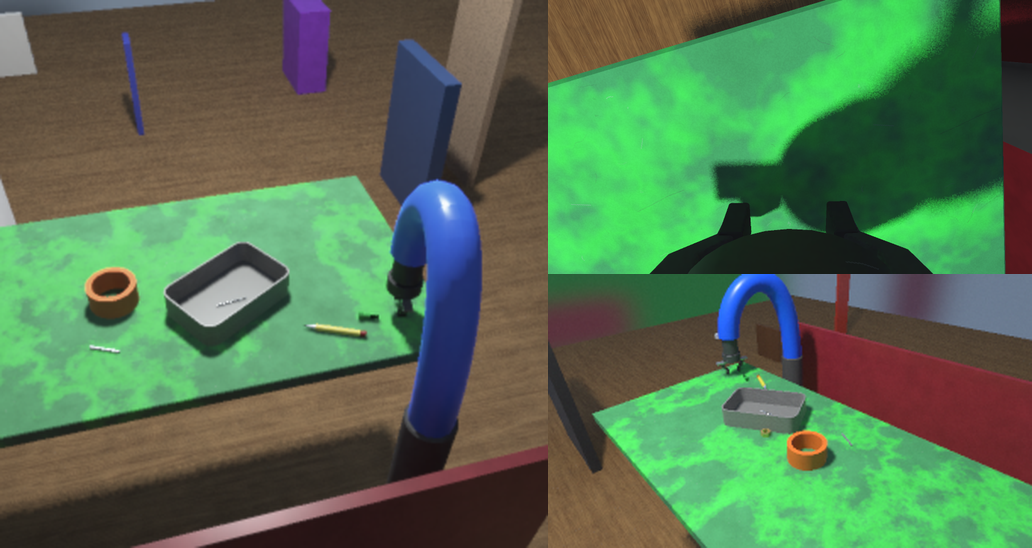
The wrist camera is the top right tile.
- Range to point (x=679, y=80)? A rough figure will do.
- 119 millimeters
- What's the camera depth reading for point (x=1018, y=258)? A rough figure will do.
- 603 millimeters
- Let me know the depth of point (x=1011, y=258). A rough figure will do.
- 627 millimeters
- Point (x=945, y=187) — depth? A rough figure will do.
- 138 millimeters
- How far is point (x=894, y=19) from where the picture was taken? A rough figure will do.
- 112 millimeters
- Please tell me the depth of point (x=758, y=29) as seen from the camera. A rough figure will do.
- 113 millimeters
